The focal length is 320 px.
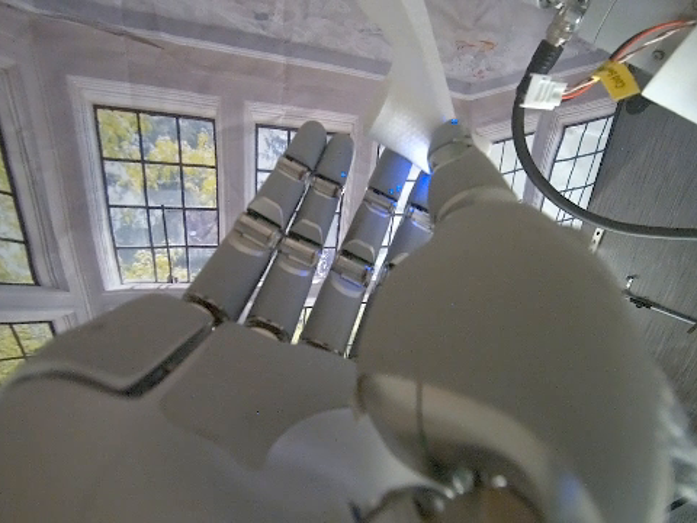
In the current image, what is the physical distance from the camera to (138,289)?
1.844 ft

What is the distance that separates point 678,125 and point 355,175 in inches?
67.99

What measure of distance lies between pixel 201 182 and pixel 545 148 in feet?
2.582

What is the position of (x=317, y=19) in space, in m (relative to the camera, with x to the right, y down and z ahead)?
(-0.051, -0.357, 0.526)

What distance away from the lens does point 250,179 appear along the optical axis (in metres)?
0.557

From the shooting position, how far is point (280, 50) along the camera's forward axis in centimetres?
51.8

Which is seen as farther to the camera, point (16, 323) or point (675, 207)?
point (675, 207)

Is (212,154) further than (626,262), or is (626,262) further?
(626,262)

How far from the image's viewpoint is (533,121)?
78.1 cm

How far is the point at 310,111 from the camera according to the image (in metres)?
0.559

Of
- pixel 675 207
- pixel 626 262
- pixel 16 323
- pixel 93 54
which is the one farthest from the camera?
pixel 626 262

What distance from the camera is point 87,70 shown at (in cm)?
43.8

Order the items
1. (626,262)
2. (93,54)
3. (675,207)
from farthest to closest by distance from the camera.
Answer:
1. (626,262)
2. (675,207)
3. (93,54)

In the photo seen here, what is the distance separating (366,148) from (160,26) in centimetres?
35.7

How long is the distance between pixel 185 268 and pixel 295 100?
0.334 meters

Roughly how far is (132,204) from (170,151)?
9.9 centimetres

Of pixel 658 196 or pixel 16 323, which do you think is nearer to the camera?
pixel 16 323

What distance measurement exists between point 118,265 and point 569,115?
1.015 m

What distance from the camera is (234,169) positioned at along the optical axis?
1.782 feet

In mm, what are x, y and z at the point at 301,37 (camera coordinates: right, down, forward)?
(-77, -331, 524)

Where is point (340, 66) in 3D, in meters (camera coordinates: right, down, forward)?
(-0.015, -0.305, 0.557)

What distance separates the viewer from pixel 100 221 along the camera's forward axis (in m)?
0.499

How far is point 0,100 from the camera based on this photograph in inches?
16.40
